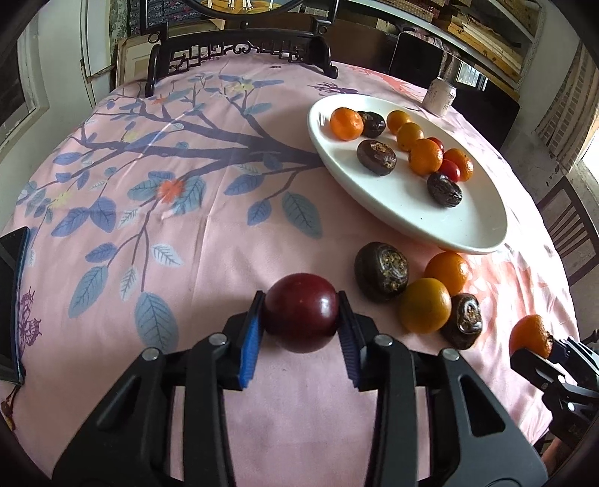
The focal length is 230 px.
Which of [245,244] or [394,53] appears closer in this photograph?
[245,244]

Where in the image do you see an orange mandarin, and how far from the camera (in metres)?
(447,271), 0.135 metres

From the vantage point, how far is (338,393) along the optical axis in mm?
108

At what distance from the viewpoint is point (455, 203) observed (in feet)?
0.63

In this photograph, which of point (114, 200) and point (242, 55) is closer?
point (114, 200)

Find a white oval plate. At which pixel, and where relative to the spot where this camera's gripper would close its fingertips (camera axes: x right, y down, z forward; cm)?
(460,232), offset (16.0, -4.0, 5.8)

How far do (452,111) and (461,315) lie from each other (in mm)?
628

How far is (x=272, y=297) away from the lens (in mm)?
102

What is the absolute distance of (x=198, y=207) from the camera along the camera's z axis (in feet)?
0.53

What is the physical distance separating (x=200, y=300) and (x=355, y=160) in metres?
0.18

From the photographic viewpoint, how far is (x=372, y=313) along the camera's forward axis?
0.455 feet

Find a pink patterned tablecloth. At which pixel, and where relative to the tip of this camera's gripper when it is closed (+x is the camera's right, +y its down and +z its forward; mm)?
(187, 187), offset (-93, -77, 41)

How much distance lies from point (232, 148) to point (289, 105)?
0.410ft

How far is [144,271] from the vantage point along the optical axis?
12.6 centimetres

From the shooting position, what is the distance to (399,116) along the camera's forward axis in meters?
0.25

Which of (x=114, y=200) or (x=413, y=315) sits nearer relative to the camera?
(x=413, y=315)

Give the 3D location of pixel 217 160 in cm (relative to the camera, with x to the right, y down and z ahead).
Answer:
(-7.6, -7.2, 19.5)

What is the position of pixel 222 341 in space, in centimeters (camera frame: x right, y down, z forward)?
(-2.9, 3.9, 7.7)

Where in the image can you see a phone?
[11, 299]

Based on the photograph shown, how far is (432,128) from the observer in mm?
277

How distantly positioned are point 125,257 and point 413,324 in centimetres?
19.6

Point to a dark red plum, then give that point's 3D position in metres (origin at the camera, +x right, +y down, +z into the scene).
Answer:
(300, 309), at (0.000, 0.031, 0.095)
